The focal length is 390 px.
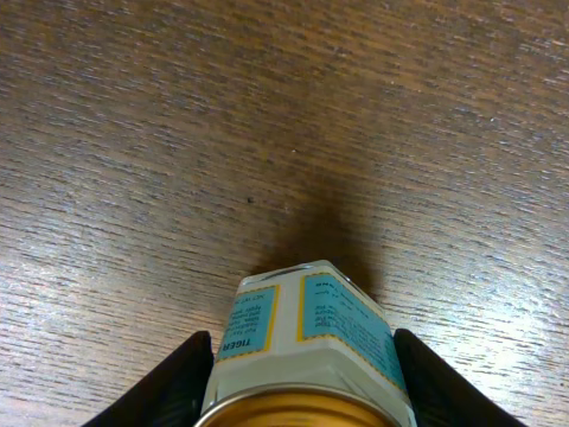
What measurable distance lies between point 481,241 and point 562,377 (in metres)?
0.054

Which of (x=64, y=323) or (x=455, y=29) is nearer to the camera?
(x=455, y=29)

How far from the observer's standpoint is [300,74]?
81 mm

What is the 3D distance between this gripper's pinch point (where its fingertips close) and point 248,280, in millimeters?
22

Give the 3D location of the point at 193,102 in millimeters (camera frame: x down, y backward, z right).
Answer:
(-24, -86, -20)

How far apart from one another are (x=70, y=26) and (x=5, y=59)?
1.7 centimetres

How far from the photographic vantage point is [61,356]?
0.117m

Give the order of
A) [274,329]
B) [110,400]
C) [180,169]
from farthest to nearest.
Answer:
[110,400] > [180,169] > [274,329]

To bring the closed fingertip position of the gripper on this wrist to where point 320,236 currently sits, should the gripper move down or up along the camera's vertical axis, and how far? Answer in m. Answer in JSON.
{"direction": "up", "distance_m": 0.028}

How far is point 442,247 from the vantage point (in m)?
0.093

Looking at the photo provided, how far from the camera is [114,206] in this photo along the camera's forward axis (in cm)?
9.7

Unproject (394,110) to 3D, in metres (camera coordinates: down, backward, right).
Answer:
(-0.022, -0.082, 0.024)

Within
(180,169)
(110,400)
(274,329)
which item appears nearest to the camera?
(274,329)

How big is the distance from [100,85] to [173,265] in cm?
4.6

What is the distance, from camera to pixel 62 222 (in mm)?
99

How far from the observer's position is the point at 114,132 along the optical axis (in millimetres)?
90

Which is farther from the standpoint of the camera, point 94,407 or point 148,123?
point 94,407

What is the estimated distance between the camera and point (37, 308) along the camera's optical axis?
0.111 metres

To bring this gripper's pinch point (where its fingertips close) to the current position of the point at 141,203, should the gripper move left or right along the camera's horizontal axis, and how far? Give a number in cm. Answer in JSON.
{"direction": "left", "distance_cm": 3.9}

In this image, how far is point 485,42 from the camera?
2.98 inches

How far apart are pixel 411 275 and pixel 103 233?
79 millimetres

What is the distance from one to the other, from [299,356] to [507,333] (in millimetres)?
71

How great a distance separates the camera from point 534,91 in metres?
0.078

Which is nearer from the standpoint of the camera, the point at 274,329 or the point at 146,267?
the point at 274,329

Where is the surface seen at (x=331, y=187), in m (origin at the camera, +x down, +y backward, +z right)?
(-0.006, -0.090, 0.011)

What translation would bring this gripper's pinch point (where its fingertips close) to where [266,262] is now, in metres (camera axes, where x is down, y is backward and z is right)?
(-0.021, -0.004, -0.009)

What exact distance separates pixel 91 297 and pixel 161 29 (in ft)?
0.237
